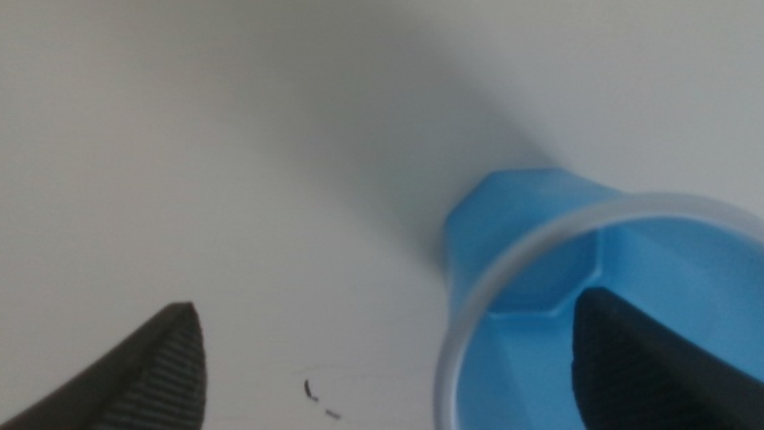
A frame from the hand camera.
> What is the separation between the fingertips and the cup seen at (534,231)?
About 7.5 centimetres straight-line.
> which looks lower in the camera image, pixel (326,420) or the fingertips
In the camera image, pixel (326,420) appears lower than the fingertips.
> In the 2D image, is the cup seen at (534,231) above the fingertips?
Yes.
